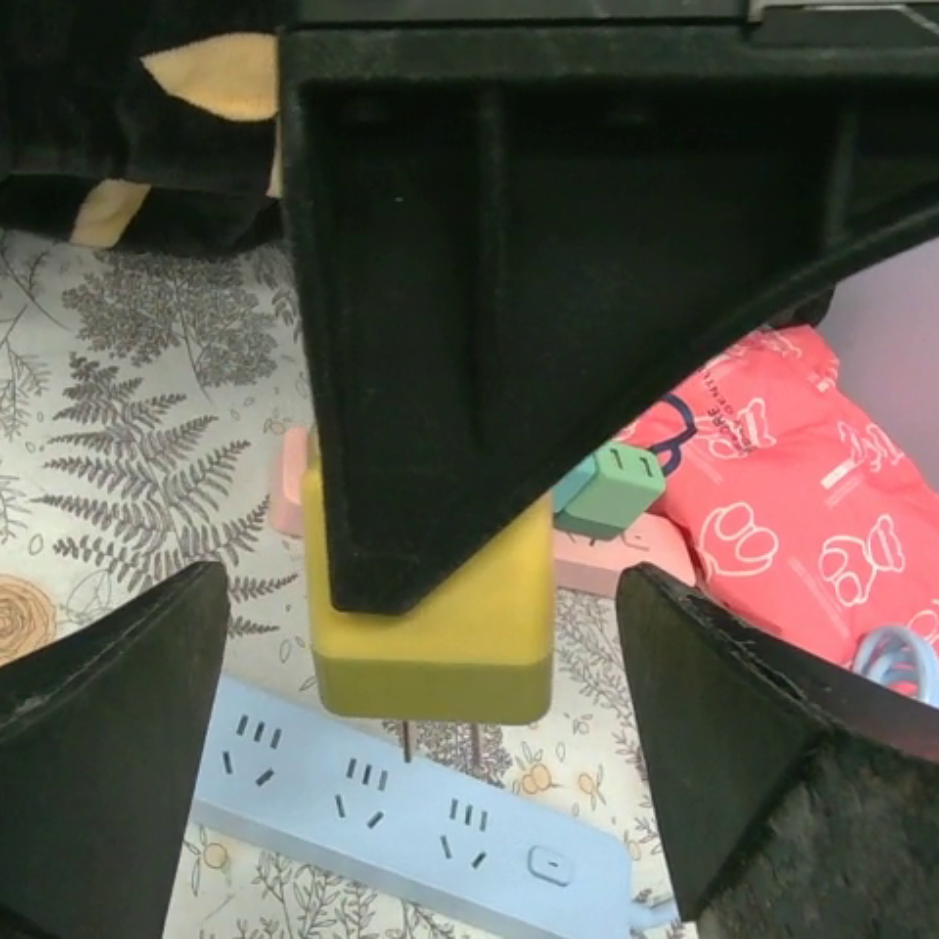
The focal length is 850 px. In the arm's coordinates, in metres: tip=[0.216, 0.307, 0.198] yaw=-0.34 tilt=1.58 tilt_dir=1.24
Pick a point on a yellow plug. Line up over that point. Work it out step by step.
Yellow plug: pixel (443, 664)
Spot straight below the gripper: (420, 583)
Gap right in the picture ≈ 0.003 m
Gap up in the picture ≈ -0.016 m
Picture right, in the arm's axes = (cos(yaw), sin(yaw)) = (cos(-0.34), sin(-0.34)) = (0.943, -0.333)
Picture up, in the arm's axes = (-sin(yaw), cos(yaw)) = (0.333, 0.943)
Move = gap right · picture right + gap up · picture up = 0.003 · (0.943, -0.333) + (-0.016) · (0.333, 0.943) = (-0.002, -0.016) m
Goal = tip + move = (0.216, 0.307) + (-0.002, -0.016) = (0.214, 0.291) m
Distance to move = √((-0.002)² + (-0.016)²) = 0.016 m
Lined up before the move (within 0.02 m)? 0.016 < 0.02, so yes
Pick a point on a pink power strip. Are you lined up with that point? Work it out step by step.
Pink power strip: pixel (591, 562)
Spot straight below the gripper: (420, 583)
Gap right in the picture ≈ 0.172 m
Gap up in the picture ≈ 0.159 m
Picture right, in the arm's axes = (cos(yaw), sin(yaw)) = (cos(-0.34), sin(-0.34)) = (0.943, -0.333)
Picture up, in the arm's axes = (-sin(yaw), cos(yaw)) = (0.333, 0.943)
Move = gap right · picture right + gap up · picture up = 0.172 · (0.943, -0.333) + 0.159 · (0.333, 0.943) = (0.215, 0.093) m
Goal = tip + move = (0.216, 0.307) + (0.215, 0.093) = (0.431, 0.400) m
Distance to move = √(0.215² + 0.093²) = 0.234 m
Lined up (within 0.02 m)? 0.234 ≥ 0.02, so no
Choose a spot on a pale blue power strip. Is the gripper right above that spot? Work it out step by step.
Pale blue power strip: pixel (310, 787)
Spot straight below the gripper: (420, 583)
Gap right in the picture ≈ 0.036 m, after correcting for the viewing angle (in raw pixels, the point is left of the landing spot)
Gap up in the picture ≈ 0.024 m, after correcting for the viewing angle (in raw pixels, the point is below the landing spot)
Picture right, in the arm's axes = (cos(yaw), sin(yaw)) = (cos(-0.34), sin(-0.34)) = (0.943, -0.333)
Picture up, in the arm's axes = (-sin(yaw), cos(yaw)) = (0.333, 0.943)
Move = gap right · picture right + gap up · picture up = 0.036 · (0.943, -0.333) + 0.024 · (0.333, 0.943) = (0.042, 0.011) m
Goal = tip + move = (0.216, 0.307) + (0.042, 0.011) = (0.258, 0.318) m
Distance to move = √(0.042² + 0.011²) = 0.043 m
Lined up (within 0.02 m)? 0.043 ≥ 0.02, so no
